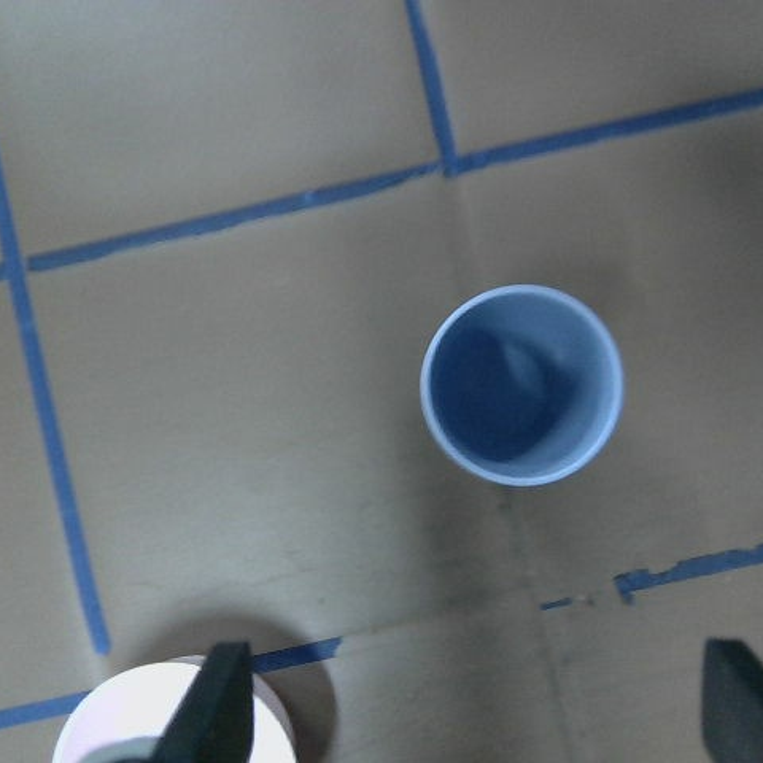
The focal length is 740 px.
| fingers to the cup at pixel (520, 377) forward along the tool axis (m) | 0.23 |
| wrist-cam end effector alignment to the cup at pixel (520, 377) (m; use signs: + is left and down) | [-0.04, -0.04] |
